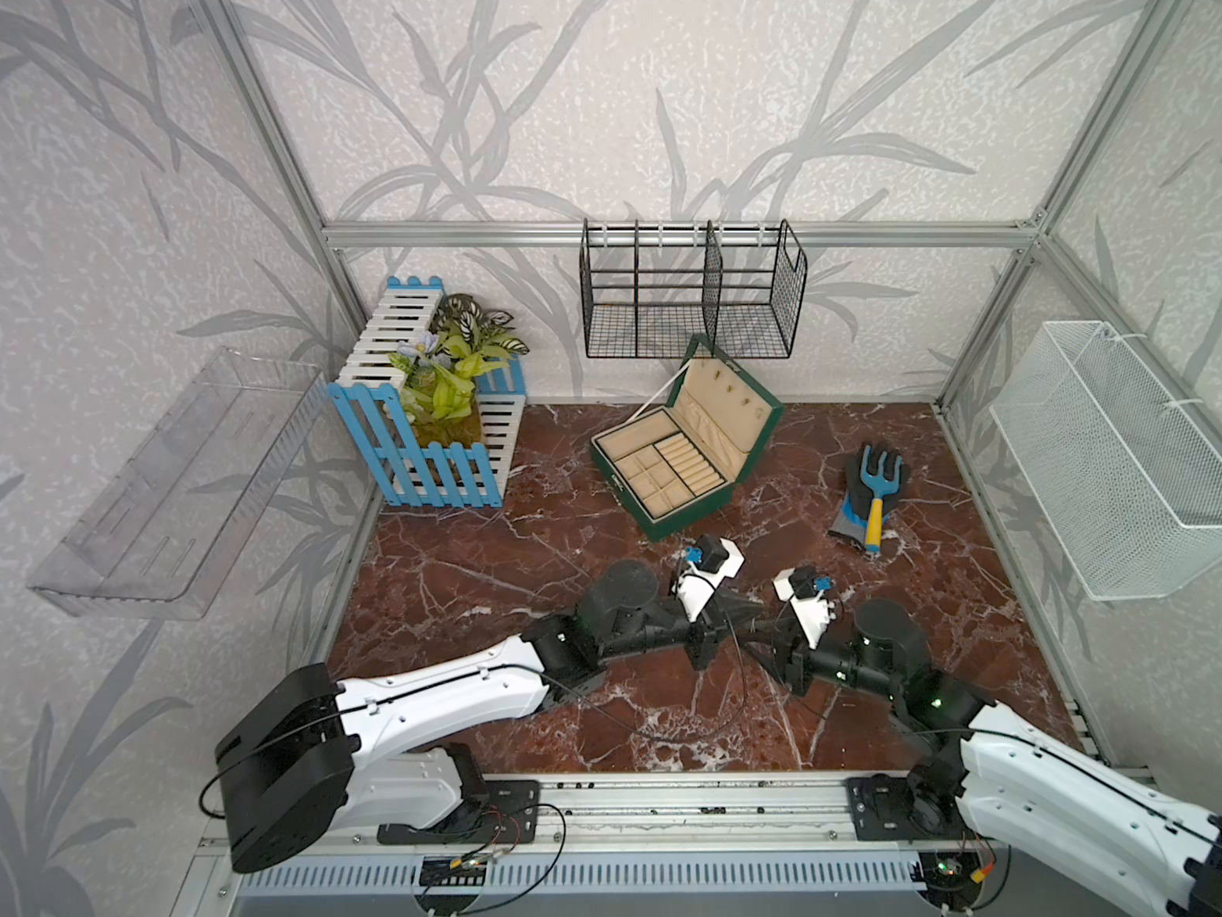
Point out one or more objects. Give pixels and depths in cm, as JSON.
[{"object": "green jewelry box beige lining", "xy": [669, 465], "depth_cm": 105.2}, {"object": "grey black garden glove", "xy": [849, 527], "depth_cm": 103.0}, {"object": "blue yellow garden fork", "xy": [880, 483], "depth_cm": 107.4}, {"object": "blue white picket fence planter", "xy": [368, 394], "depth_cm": 86.4}, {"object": "artificial green plant", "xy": [438, 370], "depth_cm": 89.9}]
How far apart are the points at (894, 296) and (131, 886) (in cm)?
137.1
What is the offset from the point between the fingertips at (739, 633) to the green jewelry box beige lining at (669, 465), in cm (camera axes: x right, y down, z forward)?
-8.4, -21.7, 28.3
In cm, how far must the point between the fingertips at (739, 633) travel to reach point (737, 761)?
18.5
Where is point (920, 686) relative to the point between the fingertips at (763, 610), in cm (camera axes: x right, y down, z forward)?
16.6, 7.3, -4.5
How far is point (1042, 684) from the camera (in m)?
0.861
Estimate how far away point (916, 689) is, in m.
0.635
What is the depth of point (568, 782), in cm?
78.1
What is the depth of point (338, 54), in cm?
77.9
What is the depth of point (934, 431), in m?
1.188
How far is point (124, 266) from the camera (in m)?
0.626
